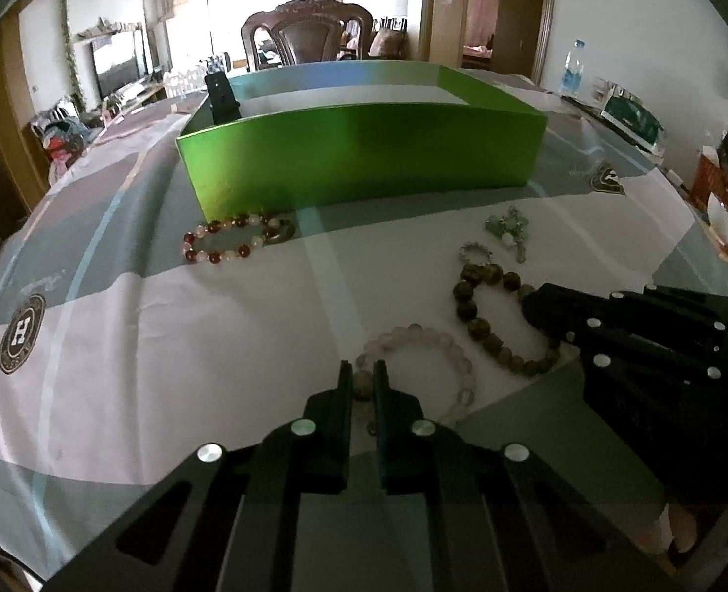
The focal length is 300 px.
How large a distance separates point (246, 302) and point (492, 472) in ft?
0.459

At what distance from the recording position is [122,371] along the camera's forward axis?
0.123 meters

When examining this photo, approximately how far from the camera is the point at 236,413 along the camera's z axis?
0.388 feet

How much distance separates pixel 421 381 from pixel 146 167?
1.192ft

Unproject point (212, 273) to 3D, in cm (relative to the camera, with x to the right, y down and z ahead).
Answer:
(-9.2, -1.3, 16.8)

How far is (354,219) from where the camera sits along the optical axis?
0.655 ft

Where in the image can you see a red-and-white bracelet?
(235, 240)

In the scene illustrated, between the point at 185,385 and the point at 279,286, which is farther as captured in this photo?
the point at 279,286

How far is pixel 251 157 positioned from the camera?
0.163 meters

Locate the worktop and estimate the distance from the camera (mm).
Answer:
(163, 325), 144 mm

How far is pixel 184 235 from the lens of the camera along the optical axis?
190mm

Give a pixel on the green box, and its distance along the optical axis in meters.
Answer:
(361,157), 0.185 meters

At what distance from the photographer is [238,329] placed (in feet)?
0.475

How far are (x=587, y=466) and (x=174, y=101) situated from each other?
0.833 m

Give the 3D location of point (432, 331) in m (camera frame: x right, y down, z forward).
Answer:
(0.034, 0.017, 0.147)

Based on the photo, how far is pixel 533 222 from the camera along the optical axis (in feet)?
0.679

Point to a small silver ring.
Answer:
(477, 248)

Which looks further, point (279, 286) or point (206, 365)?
point (279, 286)

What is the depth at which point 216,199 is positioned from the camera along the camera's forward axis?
17.8 cm

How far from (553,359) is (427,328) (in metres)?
0.071

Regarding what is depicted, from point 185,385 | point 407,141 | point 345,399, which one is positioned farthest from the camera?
point 407,141

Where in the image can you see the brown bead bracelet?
[496, 317]

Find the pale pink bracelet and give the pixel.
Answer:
[422,359]
